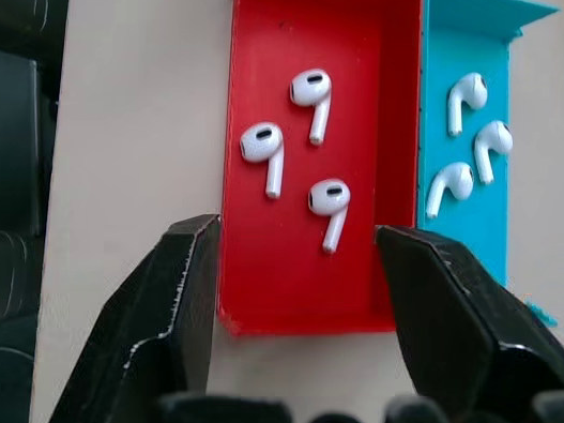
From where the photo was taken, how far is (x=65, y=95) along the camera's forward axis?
16.8 cm

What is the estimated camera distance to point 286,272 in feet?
0.616

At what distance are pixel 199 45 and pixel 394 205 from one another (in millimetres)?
109

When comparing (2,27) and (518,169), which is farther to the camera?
(2,27)

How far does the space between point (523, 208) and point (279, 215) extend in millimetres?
134

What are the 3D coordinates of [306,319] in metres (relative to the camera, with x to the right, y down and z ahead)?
(0.010, 0.045, 0.178)

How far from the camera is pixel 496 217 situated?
21.9 cm

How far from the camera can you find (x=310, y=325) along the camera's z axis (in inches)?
6.67

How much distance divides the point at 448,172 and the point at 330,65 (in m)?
0.076

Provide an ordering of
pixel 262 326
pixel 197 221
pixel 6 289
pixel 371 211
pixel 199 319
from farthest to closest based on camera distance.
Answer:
pixel 6 289 > pixel 371 211 > pixel 262 326 > pixel 197 221 > pixel 199 319

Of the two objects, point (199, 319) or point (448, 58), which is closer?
point (199, 319)

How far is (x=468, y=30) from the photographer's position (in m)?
0.217

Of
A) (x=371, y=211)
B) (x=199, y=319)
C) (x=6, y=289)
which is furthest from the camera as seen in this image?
(x=6, y=289)

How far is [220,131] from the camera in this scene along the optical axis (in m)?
0.184

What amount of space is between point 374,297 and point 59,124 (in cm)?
15.2

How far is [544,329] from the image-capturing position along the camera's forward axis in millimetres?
65

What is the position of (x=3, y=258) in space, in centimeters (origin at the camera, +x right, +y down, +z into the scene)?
(-22.9, 3.9, 34.2)

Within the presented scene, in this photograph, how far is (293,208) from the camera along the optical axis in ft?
0.622

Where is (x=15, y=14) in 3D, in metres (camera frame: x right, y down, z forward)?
(-0.223, -0.165, 0.347)

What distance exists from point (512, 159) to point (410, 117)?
0.082 m

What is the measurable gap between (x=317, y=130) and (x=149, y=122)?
72mm

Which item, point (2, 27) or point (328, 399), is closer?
point (328, 399)

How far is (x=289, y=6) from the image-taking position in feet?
0.629
